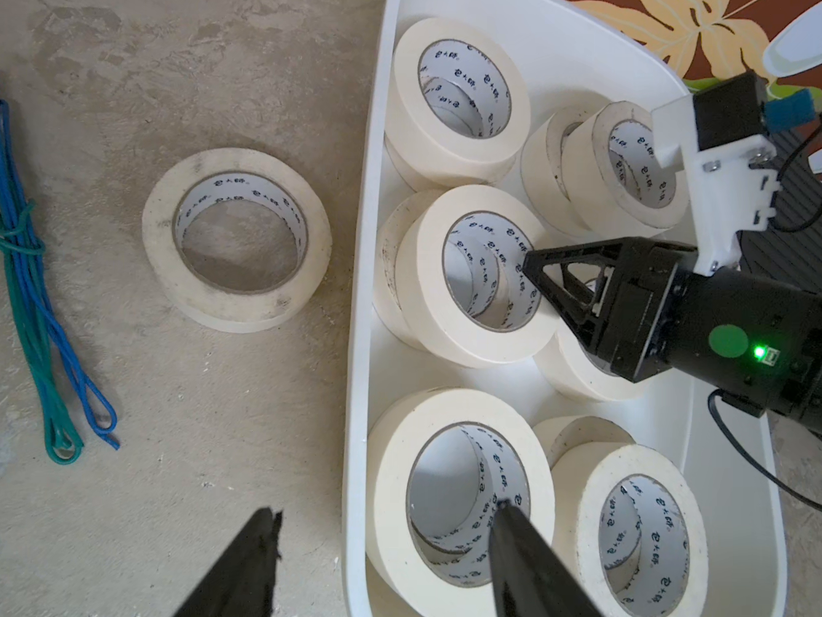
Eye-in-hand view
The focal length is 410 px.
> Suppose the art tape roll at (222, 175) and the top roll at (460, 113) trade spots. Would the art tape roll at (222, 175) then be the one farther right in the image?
Yes
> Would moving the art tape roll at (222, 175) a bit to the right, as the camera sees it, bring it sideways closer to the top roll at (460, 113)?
Yes
